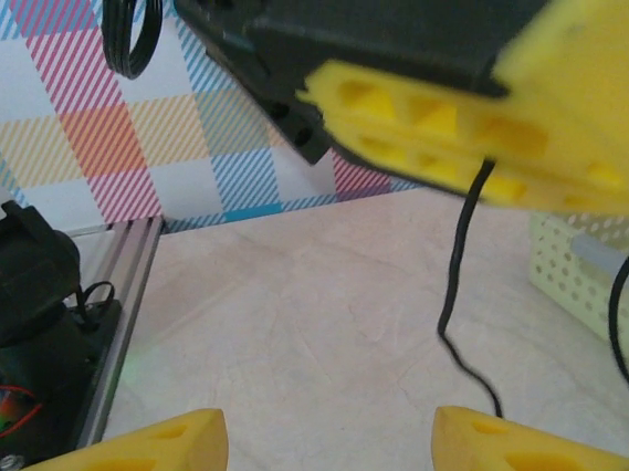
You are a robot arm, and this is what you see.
gripper tip distance to the green basket at x=578, y=251 - 11.8 inches
